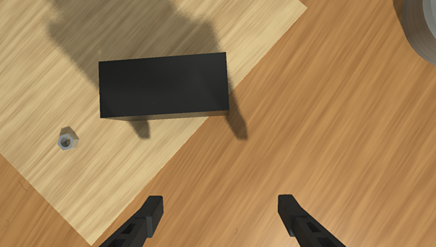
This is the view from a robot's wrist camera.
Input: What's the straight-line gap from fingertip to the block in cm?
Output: Close to 8.3 cm.
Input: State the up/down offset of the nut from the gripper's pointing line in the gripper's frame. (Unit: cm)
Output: Shift 2.7 cm up to line up.
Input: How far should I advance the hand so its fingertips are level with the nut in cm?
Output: About 5.5 cm along the axis.
